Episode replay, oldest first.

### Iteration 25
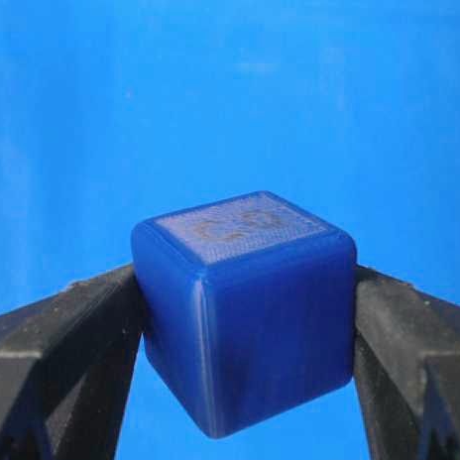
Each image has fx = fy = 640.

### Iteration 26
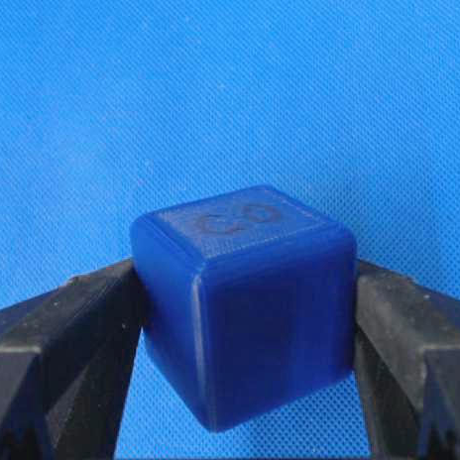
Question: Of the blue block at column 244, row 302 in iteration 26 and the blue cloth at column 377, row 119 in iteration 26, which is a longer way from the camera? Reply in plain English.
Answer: It's the blue cloth.

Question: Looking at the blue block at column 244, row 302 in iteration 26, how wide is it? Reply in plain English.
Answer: 4.9 cm

